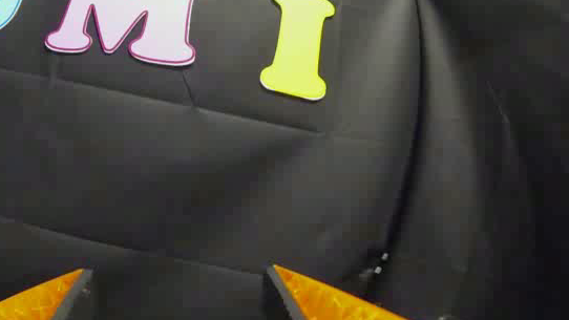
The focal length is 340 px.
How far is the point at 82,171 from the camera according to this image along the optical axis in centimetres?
62.4

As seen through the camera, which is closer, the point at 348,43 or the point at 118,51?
the point at 118,51

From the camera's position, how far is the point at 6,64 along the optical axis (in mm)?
569

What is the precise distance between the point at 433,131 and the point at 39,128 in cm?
92.2

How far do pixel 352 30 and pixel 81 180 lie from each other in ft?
2.518

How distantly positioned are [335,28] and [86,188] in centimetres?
72.9

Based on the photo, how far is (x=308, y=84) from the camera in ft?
2.547

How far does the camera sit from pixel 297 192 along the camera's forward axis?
0.759 meters

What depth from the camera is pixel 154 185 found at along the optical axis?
0.669m

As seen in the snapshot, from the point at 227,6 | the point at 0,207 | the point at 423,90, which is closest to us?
the point at 0,207

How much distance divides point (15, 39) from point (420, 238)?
1.120 metres

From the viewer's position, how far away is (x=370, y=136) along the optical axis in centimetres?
81.8

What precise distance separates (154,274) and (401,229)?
0.597 metres

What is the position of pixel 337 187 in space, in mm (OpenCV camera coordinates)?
(124, 72, 788)

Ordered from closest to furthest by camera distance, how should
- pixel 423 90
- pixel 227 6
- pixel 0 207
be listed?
1. pixel 0 207
2. pixel 227 6
3. pixel 423 90

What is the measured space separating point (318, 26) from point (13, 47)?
0.752m

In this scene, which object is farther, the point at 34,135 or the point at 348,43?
the point at 348,43

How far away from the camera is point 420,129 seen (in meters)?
0.848

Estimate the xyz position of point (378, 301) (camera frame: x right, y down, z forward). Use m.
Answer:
(0.271, 0.419, 0.814)

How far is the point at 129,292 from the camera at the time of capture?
0.644 m

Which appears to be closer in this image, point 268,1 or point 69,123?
point 69,123

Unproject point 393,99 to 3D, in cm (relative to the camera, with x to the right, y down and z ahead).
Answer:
(28.6, -16.7, 84.3)

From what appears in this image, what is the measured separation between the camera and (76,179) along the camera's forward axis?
2.032ft
